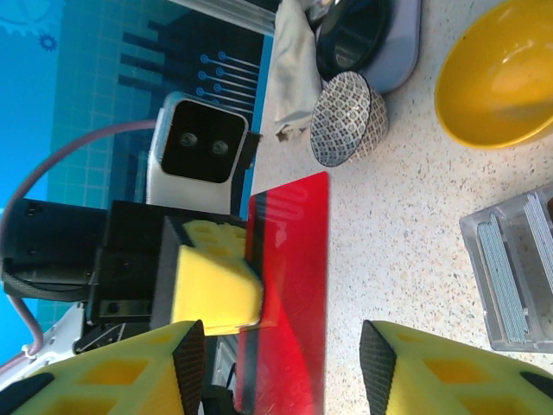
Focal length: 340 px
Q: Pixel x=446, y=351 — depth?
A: 7.0 cm
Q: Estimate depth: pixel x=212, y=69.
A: 77.9 cm
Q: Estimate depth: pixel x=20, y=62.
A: 62.8 cm
